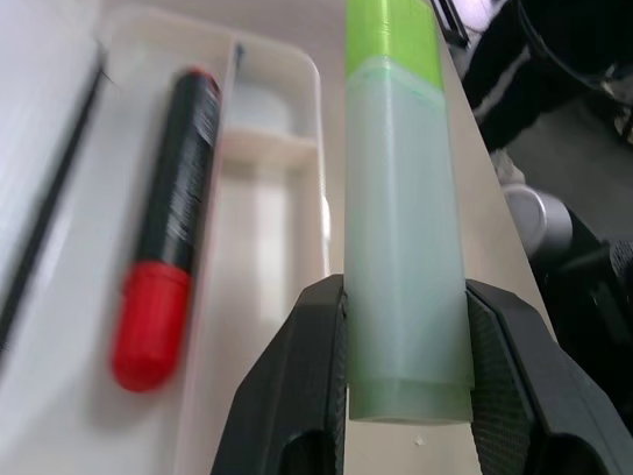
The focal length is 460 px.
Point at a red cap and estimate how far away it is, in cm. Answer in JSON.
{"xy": [156, 293], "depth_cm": 12.5}
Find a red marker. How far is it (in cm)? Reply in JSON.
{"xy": [154, 317], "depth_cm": 12.2}
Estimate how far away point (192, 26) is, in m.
0.197
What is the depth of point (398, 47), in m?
0.109
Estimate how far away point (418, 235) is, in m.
0.091
